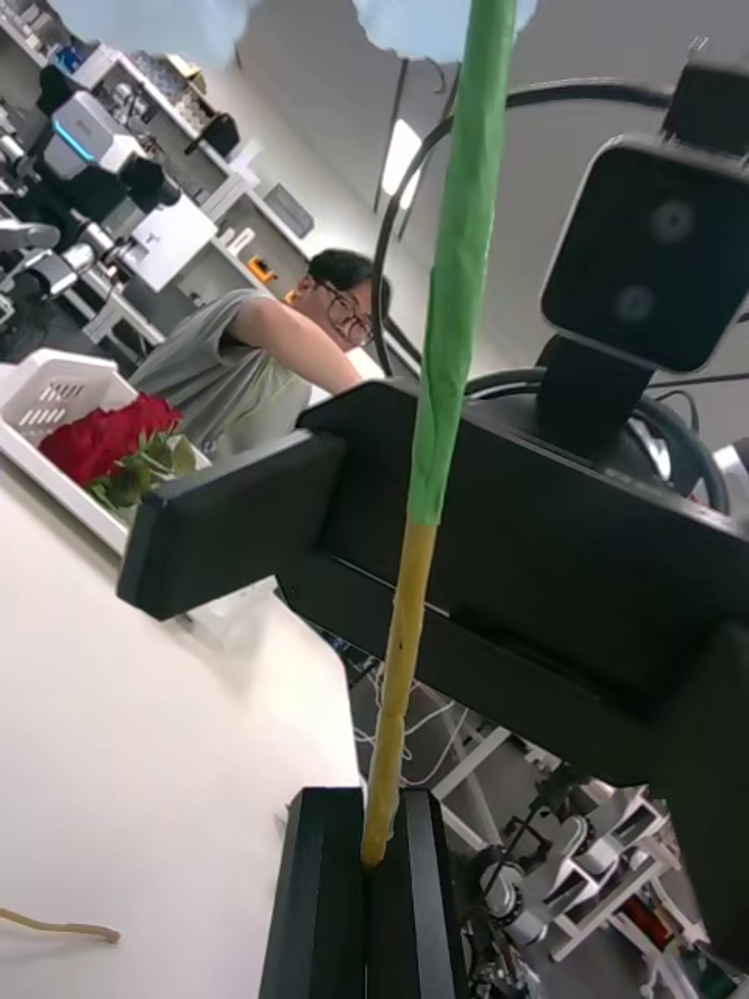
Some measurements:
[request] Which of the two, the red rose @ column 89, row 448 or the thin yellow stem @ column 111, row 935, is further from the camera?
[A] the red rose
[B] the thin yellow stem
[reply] [A] the red rose
